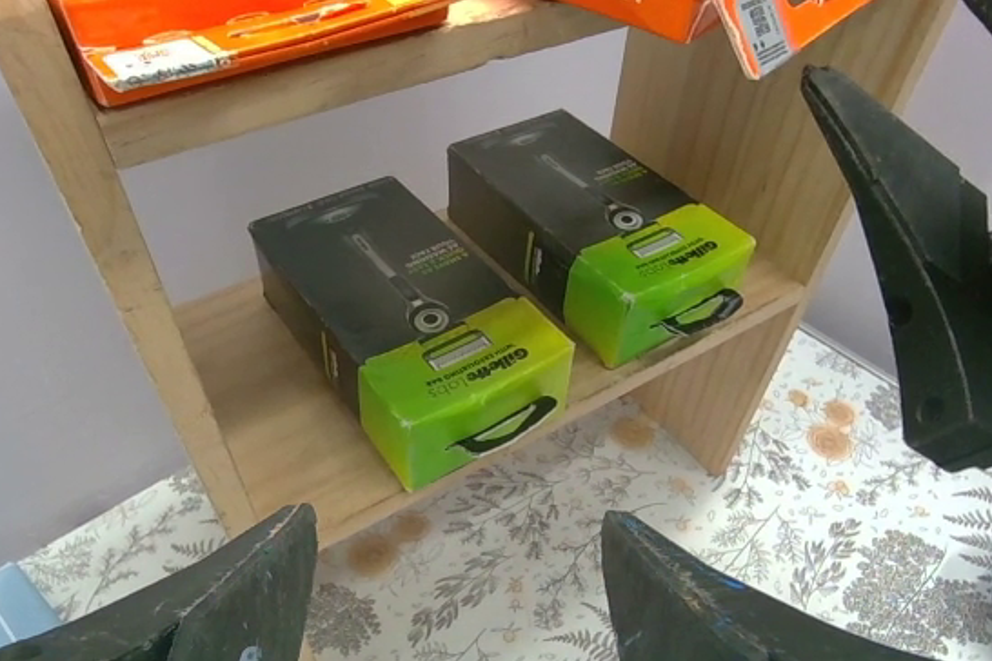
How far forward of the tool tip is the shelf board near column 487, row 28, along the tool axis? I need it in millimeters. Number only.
146
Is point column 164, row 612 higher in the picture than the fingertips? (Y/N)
N
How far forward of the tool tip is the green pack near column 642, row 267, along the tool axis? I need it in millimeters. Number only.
240
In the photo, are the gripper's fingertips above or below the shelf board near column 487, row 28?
below
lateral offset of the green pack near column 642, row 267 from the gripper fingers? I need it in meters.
right: 0.098
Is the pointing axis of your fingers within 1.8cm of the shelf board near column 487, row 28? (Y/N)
N
